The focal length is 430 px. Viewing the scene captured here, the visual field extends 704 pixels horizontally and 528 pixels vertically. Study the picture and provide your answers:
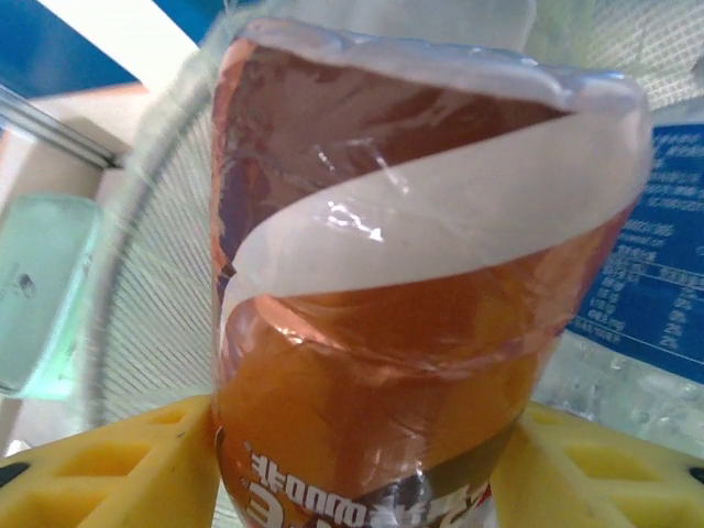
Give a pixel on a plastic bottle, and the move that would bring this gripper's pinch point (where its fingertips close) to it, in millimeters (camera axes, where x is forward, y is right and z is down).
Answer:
(407, 331), offset (-38, 6, -25)

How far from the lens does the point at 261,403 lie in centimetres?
6.5

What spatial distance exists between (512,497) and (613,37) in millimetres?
155

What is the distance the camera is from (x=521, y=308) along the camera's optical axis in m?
0.058

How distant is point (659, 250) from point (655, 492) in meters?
0.049

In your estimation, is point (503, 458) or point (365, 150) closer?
point (365, 150)

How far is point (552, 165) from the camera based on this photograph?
0.176 ft

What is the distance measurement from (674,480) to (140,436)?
3.24 inches

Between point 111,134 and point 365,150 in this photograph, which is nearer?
point 365,150

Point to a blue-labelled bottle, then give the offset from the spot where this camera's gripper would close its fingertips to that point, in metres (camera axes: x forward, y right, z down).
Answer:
(649, 276), offset (-0.006, 0.060, -0.031)

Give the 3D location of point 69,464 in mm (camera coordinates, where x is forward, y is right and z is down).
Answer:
(66, -43, 31)

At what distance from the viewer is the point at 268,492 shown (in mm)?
71

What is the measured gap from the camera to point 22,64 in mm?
518

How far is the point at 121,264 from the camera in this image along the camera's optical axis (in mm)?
191

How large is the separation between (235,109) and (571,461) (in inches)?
2.82

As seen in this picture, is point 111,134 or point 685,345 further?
point 111,134

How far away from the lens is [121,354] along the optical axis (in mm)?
182

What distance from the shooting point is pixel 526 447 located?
7.3 cm

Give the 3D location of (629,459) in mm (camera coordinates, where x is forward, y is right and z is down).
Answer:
(68, 45, 31)
